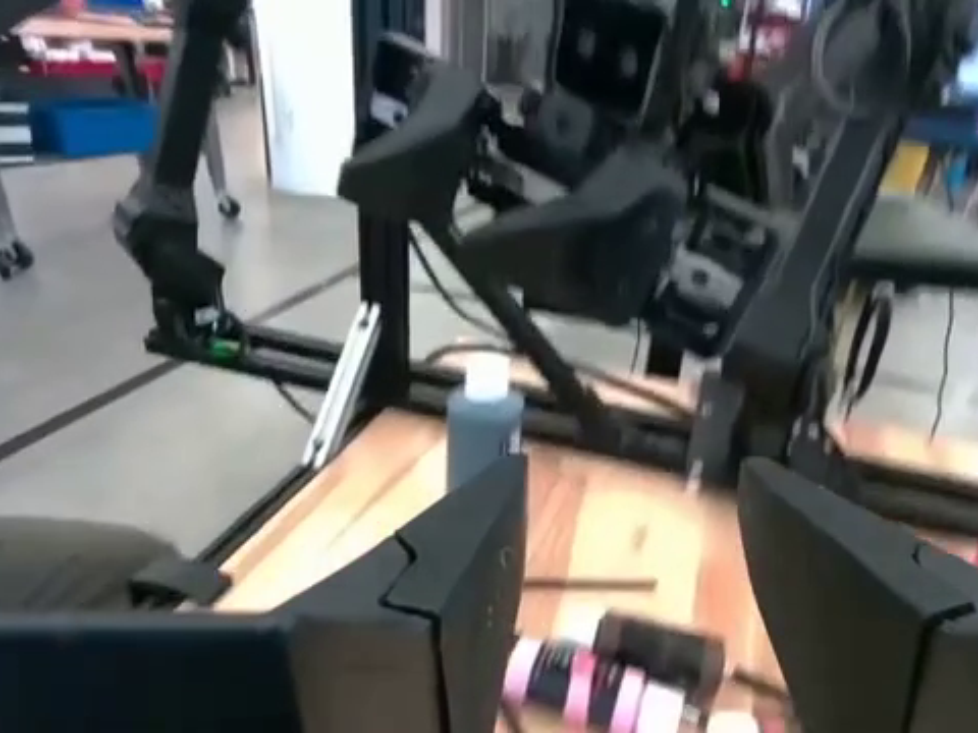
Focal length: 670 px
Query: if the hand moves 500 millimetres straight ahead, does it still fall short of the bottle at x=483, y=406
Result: Nope
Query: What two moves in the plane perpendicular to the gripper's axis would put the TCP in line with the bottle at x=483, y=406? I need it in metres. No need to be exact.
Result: To line the gripper up with the bottle at x=483, y=406 in its own frame, it should move 0.07 metres left and 0.11 metres down.
